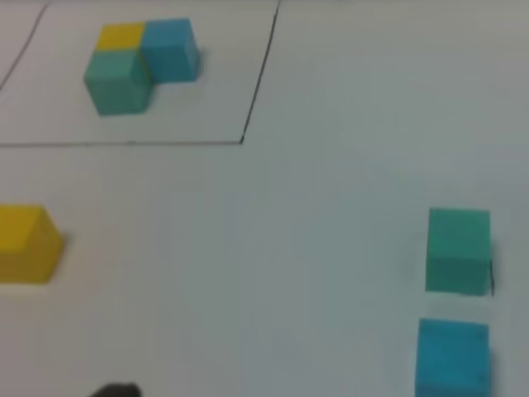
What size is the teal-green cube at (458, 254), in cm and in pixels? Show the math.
True span ~ 5.5 cm
Endpoints: (457, 293), (460, 209)
Span in the image = sqrt((460 - 457)**2 + (293 - 209)**2) = 84 px
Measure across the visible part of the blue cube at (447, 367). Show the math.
True span ~ 3.9 cm
Endpoints: (416, 366), (488, 370)
Span in the image = sqrt((488 - 416)**2 + (370 - 366)**2) = 72 px
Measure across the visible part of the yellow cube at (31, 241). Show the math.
True span ~ 5.3 cm
Endpoints: (31, 205), (31, 282)
Span in the image = 282 - 205 = 77 px
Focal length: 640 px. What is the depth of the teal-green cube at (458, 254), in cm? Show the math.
Depth = focal length * true span / span in the image = 640 * 5.5 / 84 = 41.9 cm
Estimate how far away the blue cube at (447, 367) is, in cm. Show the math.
Depth = focal length * true span / span in the image = 640 * 3.9 / 72 = 34.7 cm
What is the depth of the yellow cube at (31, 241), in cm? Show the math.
Depth = focal length * true span / span in the image = 640 * 5.3 / 77 = 44.1 cm
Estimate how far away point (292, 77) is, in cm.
58.4
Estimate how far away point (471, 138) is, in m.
0.514
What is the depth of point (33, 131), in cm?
55.6
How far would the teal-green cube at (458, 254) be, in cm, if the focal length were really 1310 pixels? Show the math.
Depth = focal length * true span / span in the image = 1310 * 5.5 / 84 = 85.8 cm
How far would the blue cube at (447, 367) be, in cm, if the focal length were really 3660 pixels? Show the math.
Depth = focal length * true span / span in the image = 3660 * 3.9 / 72 = 198.2 cm
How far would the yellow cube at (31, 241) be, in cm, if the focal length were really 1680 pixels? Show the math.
Depth = focal length * true span / span in the image = 1680 * 5.3 / 77 = 115.6 cm
